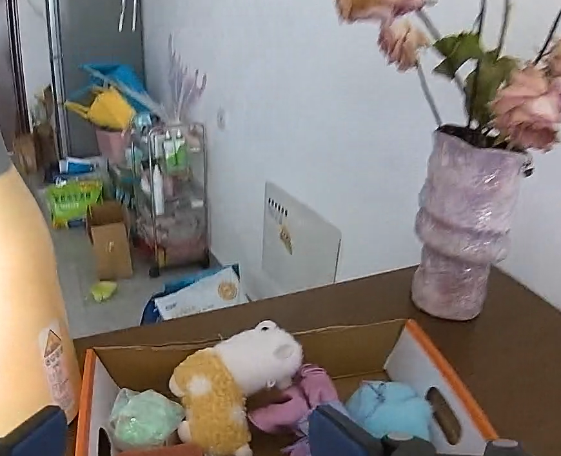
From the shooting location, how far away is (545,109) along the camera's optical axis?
1.192ft

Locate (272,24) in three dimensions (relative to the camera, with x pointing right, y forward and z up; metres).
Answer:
(-0.004, 1.401, 0.631)

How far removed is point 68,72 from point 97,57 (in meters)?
0.199

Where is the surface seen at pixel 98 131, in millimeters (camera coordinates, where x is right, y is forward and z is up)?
(-1025, 2607, 577)

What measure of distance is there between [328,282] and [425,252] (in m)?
0.710

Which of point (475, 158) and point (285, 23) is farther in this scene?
point (285, 23)

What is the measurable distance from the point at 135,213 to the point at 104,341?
1.787m

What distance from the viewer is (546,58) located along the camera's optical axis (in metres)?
0.441

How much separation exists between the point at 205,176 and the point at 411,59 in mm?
1628

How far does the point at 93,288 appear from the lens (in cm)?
199.6

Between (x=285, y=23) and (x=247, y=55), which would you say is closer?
(x=285, y=23)

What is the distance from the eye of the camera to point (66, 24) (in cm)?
245.4

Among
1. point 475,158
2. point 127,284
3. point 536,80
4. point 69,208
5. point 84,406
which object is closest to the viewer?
point 84,406

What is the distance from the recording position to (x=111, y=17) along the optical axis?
255.8 cm

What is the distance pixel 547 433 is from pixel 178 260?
1898 mm

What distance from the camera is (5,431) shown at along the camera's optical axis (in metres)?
0.355

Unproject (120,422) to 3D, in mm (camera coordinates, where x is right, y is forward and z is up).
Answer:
(-128, 356, -159)

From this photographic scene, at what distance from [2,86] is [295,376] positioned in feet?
14.452

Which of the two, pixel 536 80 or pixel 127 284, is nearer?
pixel 536 80

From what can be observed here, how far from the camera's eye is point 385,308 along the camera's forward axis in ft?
2.114

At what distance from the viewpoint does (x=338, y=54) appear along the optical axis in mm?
1153

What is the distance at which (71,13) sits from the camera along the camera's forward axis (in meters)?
2.443

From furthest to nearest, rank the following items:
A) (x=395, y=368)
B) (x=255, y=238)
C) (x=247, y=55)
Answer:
(x=255, y=238)
(x=247, y=55)
(x=395, y=368)
